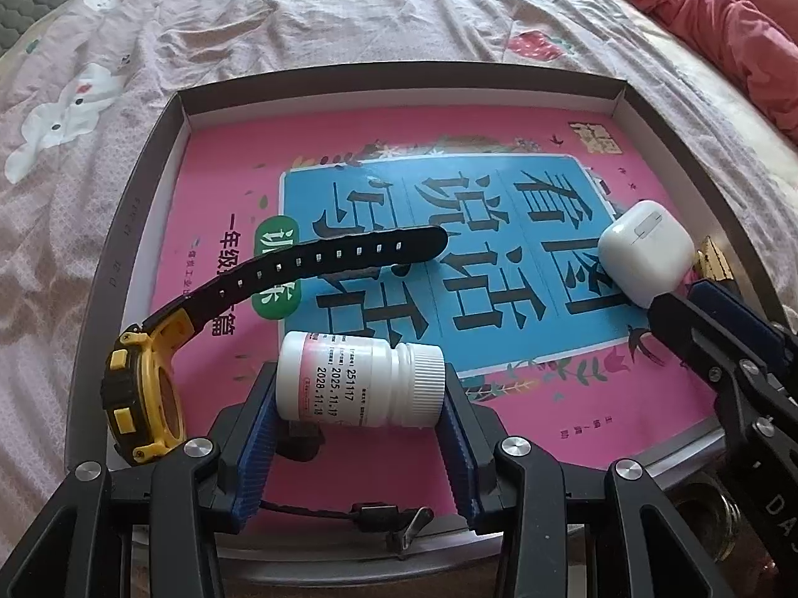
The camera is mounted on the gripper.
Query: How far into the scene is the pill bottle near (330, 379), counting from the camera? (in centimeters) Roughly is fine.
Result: Approximately 10 cm.
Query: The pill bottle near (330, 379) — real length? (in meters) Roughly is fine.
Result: Approximately 0.05 m.
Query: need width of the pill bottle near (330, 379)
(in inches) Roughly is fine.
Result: Approximately 1 in.
